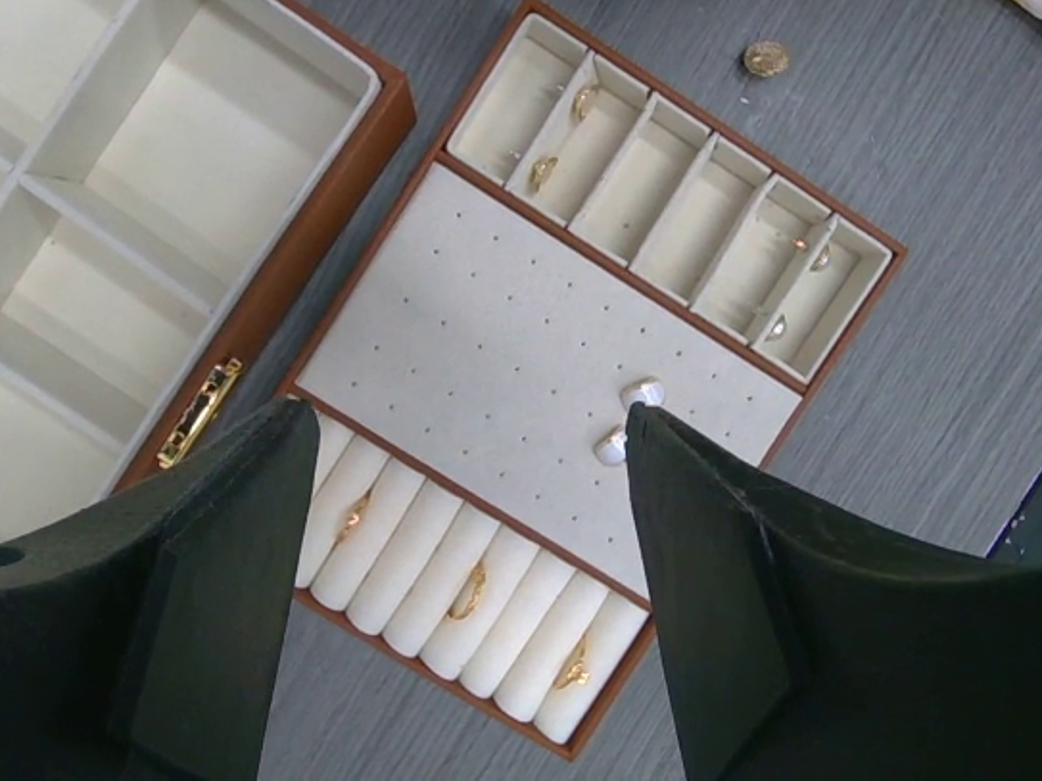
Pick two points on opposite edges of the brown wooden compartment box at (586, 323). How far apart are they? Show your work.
Physical span ~ 21.0 cm
Opposite edges: (376, 645), (718, 123)
Span in the image = sqrt((718 - 376)**2 + (645 - 123)**2) = 624 px
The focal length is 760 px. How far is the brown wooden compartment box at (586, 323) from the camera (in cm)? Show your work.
Depth = focal length * physical span / span in the image = 760 * 21.0 / 624 = 25.6 cm
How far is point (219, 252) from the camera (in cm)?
26.4
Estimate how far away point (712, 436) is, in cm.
25.4
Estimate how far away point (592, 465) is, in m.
0.25
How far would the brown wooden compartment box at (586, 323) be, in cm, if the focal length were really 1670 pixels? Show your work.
Depth = focal length * physical span / span in the image = 1670 * 21.0 / 624 = 56.2 cm
